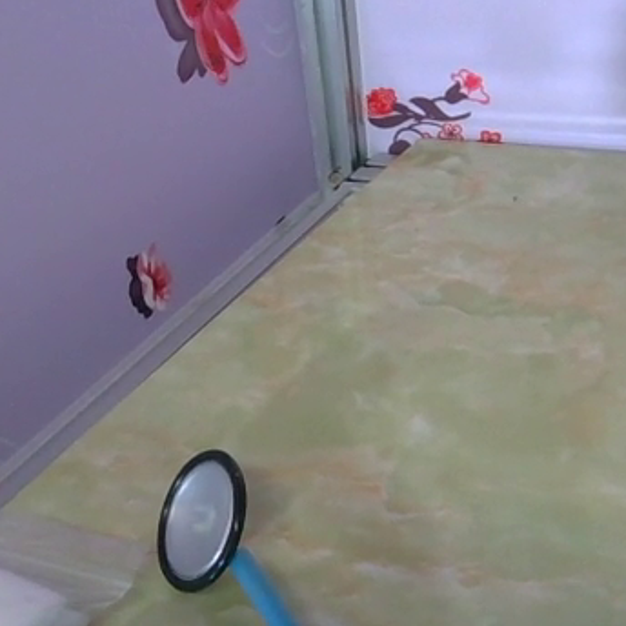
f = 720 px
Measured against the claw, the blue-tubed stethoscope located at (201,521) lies left.
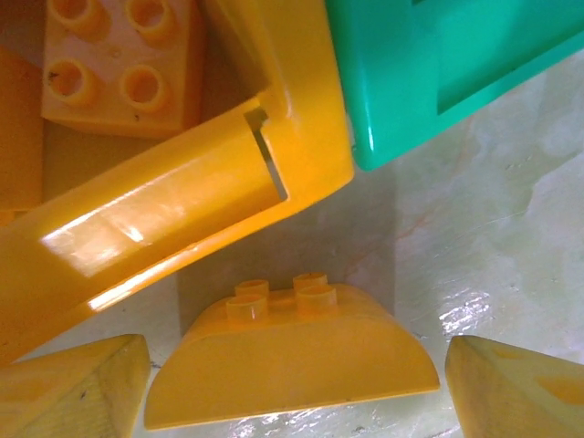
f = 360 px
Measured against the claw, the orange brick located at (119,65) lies left.
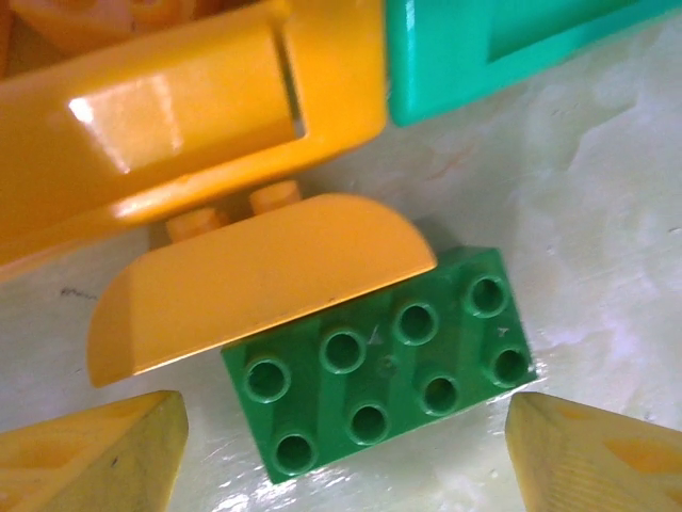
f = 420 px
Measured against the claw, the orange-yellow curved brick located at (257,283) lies left.
